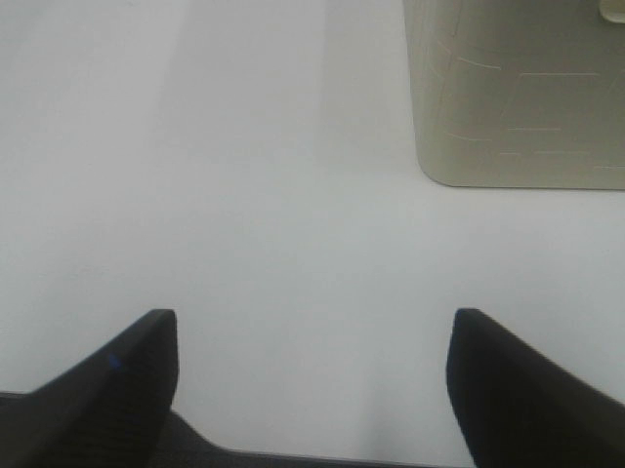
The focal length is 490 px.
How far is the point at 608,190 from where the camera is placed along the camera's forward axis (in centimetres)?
40.1

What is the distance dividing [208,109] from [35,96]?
168mm

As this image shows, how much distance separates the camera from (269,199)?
1.317ft

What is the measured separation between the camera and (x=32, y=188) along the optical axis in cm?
41.0

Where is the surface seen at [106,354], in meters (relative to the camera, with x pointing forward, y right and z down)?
(0.093, -0.039, 0.026)

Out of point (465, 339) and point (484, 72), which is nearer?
point (465, 339)

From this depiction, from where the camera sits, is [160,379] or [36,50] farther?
[36,50]

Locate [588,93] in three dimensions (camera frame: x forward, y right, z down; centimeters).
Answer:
(31.3, 17.5, -7.9)

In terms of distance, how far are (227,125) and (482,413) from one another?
1.262 ft

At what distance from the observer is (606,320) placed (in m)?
0.34

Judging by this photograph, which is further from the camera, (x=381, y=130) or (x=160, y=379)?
(x=381, y=130)

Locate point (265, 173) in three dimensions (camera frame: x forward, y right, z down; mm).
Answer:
(417, -41, -38)

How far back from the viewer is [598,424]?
7.1 centimetres

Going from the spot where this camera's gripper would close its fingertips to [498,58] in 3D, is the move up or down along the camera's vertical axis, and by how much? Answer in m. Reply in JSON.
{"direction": "up", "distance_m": 0.127}

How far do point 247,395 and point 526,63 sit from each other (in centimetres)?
27.0

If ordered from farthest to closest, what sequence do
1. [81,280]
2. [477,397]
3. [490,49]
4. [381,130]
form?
1. [381,130]
2. [81,280]
3. [490,49]
4. [477,397]

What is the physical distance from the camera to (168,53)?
1.651 feet

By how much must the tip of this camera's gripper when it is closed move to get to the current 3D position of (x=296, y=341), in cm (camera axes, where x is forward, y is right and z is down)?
(21.4, -1.1, 5.4)

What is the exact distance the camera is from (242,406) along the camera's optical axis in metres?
0.31

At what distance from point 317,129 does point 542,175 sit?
0.19m

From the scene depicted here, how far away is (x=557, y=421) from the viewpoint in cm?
7.5

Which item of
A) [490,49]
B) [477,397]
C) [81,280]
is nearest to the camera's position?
[477,397]

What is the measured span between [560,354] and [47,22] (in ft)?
1.90

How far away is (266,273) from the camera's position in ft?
1.19

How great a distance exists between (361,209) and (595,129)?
0.567ft

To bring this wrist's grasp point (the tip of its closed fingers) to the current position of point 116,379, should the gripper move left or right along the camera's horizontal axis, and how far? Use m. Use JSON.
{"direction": "left", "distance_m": 0.034}

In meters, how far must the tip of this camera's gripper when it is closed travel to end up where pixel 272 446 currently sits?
0.21
